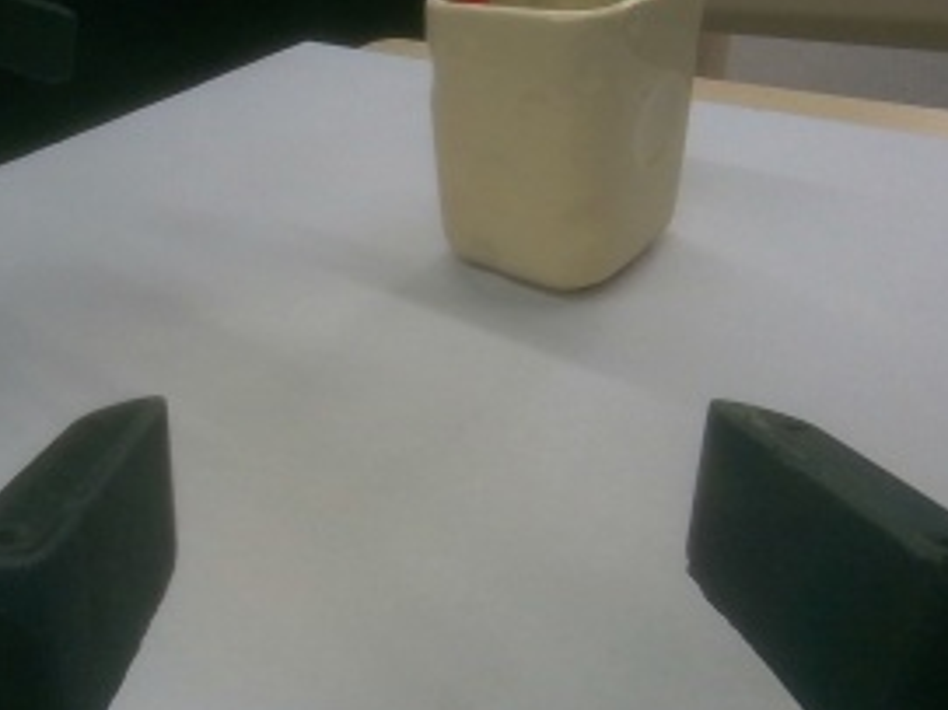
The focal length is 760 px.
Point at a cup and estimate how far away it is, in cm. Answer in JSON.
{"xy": [564, 120], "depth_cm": 26.8}
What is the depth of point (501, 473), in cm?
24.6
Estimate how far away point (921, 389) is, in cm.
25.0
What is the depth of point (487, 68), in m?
0.278
